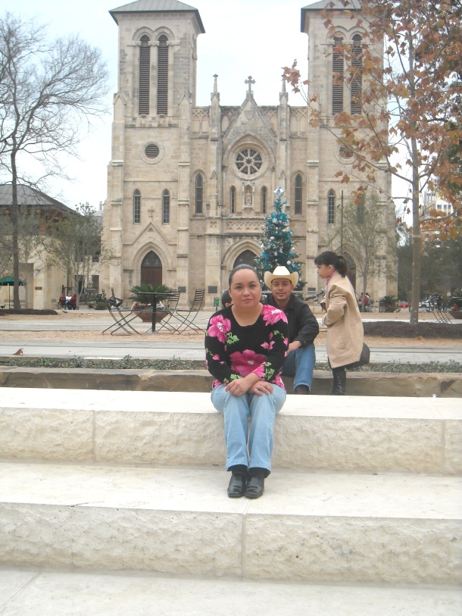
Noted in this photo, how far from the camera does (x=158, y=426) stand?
168 inches

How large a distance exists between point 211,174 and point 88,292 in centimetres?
1693

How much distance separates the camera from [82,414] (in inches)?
171

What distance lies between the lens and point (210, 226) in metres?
50.6

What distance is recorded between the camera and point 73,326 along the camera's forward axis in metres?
21.9

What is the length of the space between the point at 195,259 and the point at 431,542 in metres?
48.3

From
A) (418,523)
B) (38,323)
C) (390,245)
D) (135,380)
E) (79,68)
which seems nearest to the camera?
(418,523)

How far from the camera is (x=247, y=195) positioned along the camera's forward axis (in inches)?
2018

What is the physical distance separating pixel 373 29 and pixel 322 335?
7.85m

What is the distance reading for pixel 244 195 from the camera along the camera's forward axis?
51.3 m

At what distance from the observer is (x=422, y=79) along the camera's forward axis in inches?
578

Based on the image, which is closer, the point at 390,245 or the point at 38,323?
the point at 38,323

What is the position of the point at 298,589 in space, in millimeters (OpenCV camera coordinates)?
(314, 1319, 3270)

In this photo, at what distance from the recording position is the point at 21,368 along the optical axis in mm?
7035

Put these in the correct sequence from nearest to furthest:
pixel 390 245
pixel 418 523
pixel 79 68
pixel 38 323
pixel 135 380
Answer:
pixel 418 523
pixel 135 380
pixel 38 323
pixel 79 68
pixel 390 245

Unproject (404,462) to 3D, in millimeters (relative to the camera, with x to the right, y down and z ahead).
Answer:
(1037, 921, 4164)

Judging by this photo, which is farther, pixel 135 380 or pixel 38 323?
pixel 38 323

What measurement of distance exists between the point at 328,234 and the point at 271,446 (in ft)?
151

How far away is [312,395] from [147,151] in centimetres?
4796

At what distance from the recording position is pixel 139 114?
51.2m

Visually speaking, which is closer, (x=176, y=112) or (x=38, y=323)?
(x=38, y=323)

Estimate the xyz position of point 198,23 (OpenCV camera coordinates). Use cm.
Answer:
(-256, -2205, 5422)

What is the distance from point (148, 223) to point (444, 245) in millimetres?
20740
